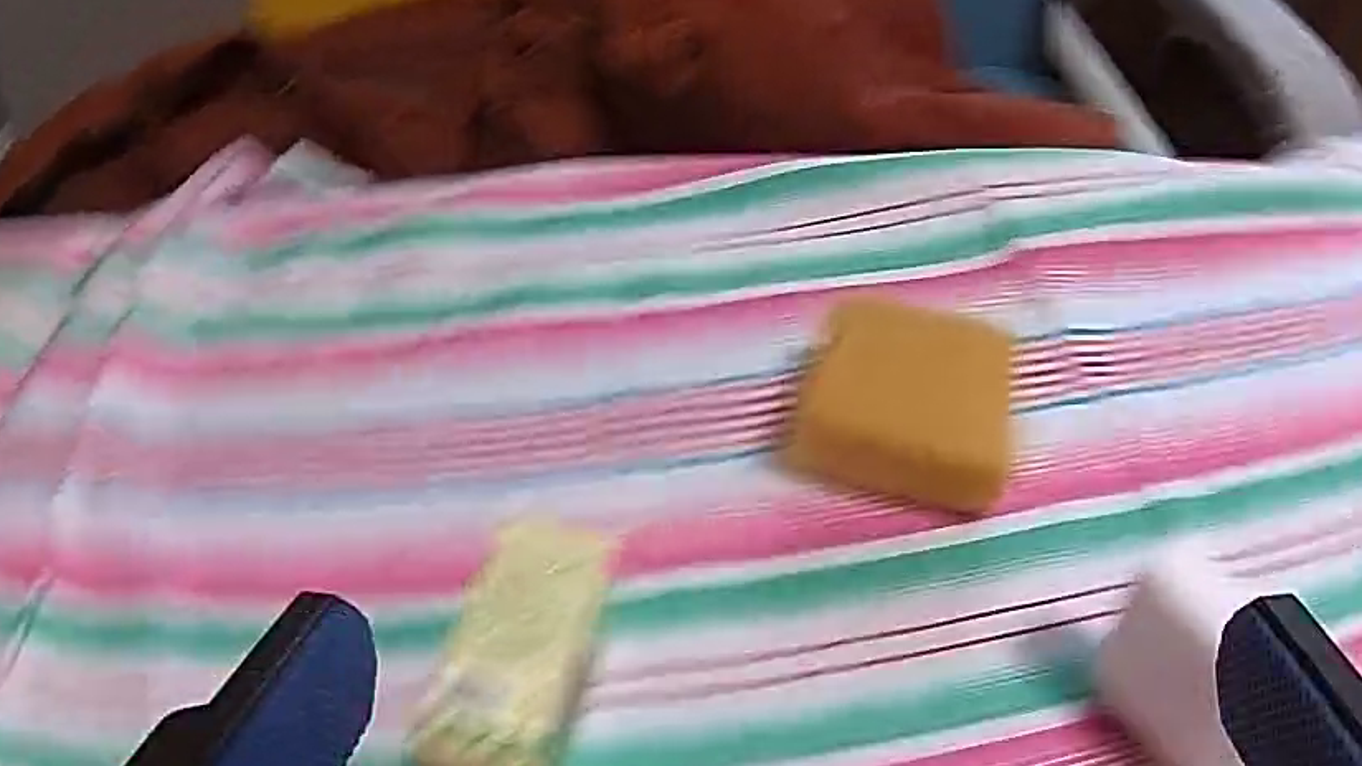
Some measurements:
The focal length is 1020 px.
To reach the brown garment at (x=692, y=42) in this image, which way should the yellow sponge block at (x=902, y=400) go vertically? up
Is the yellow sponge block at (x=902, y=400) too wide for the fingers, given they open to 1.8in? Yes
Locate the yellow sponge block at (x=902, y=400) first; is the brown garment at (x=692, y=42) on its left or right side in the image? left
The yellow sponge block at (x=902, y=400) is where the brown garment at (x=692, y=42) needs to go. Does it have to move closer to the camera or farther from the camera? closer
